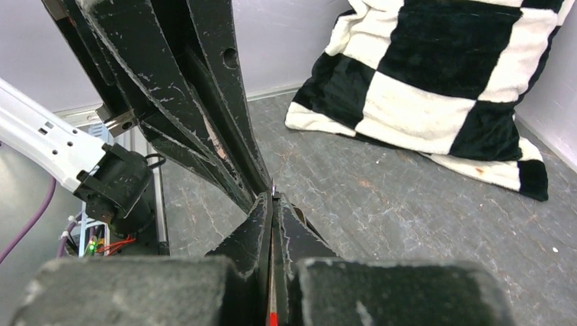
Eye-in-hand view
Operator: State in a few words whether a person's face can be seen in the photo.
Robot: No, no face visible.
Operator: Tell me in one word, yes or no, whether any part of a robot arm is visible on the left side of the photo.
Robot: Yes
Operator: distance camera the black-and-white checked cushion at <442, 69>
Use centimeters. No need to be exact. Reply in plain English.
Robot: Its depth is about 50 cm.
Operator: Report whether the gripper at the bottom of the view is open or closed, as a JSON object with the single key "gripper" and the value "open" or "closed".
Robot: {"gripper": "closed"}
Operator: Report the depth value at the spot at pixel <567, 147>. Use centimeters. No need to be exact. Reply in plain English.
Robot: Around 62 cm.
